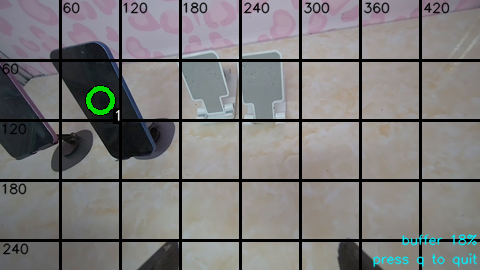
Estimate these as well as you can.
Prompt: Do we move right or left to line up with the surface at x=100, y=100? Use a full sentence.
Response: The side of the gripper that the surface at x=100, y=100 is on is the left.

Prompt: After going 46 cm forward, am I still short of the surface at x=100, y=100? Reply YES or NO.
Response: NO

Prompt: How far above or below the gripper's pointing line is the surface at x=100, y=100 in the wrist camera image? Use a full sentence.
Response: In the wrist view, the vertical jog that puts the tool tip in line with the surface at x=100, y=100 is 2.5 cm up.

